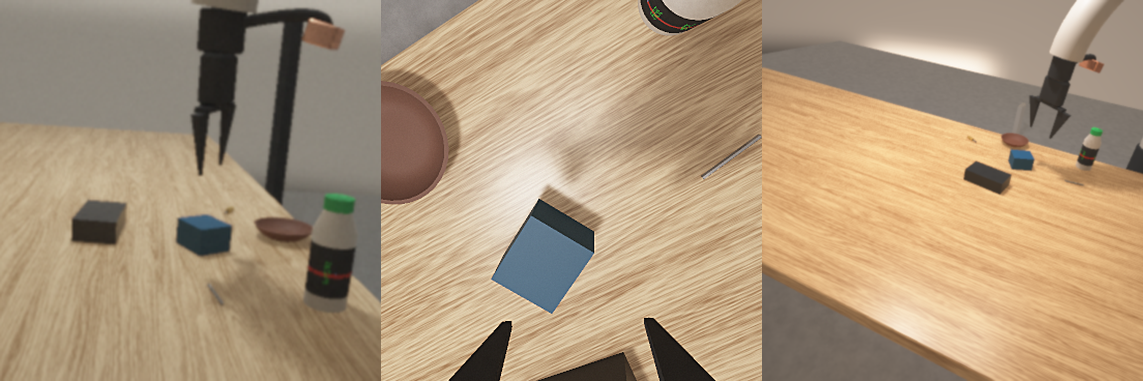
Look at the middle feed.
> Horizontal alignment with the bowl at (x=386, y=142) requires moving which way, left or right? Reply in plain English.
I'd say left.
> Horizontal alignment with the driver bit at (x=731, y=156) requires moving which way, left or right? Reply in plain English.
I'd say right.
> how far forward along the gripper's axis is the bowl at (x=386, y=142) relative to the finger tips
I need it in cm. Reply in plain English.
Around 11.2 cm to go.
